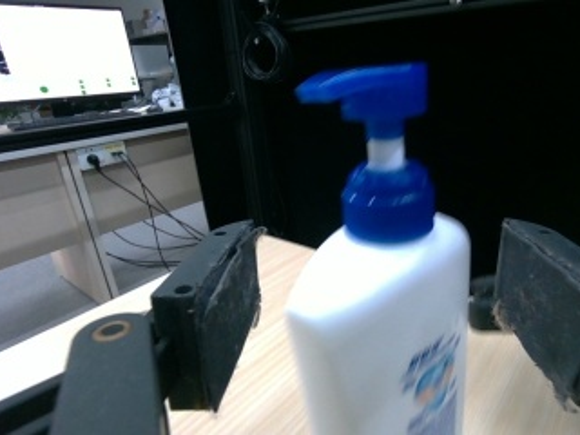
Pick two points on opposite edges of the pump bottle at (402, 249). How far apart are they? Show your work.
Physical size ≈ 6.3 cm
Edges: (320, 246), (468, 252)
Apparent size = √((468 − 320)² + (252 − 246)²) = 148 px
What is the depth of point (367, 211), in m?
0.14
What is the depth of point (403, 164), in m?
0.14
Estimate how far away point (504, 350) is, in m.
0.40
